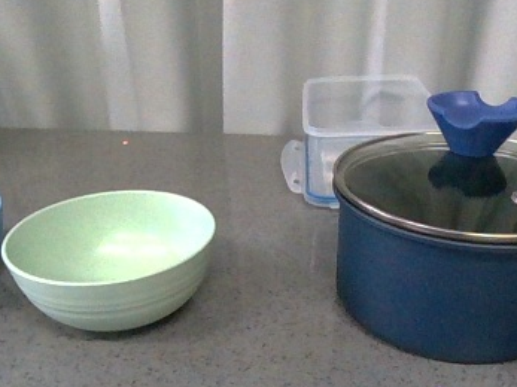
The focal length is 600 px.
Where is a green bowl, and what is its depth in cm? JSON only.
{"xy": [108, 261], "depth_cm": 42.9}
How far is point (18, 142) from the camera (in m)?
0.729
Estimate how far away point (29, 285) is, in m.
0.337
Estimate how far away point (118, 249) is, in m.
0.434
